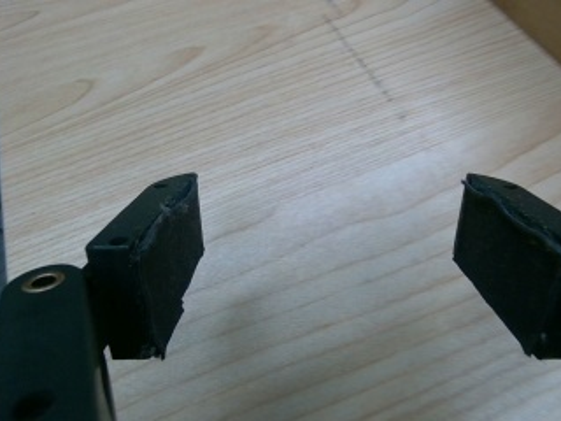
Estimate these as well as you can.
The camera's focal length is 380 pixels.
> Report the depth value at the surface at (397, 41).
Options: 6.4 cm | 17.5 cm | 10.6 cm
17.5 cm
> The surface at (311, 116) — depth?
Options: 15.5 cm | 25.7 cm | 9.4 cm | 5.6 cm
15.5 cm
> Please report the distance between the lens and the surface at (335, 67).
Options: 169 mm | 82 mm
169 mm
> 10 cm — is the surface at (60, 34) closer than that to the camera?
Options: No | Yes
No
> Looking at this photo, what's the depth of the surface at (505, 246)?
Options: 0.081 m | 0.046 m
0.081 m
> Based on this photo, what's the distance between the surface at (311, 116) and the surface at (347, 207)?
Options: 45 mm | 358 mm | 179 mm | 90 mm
45 mm
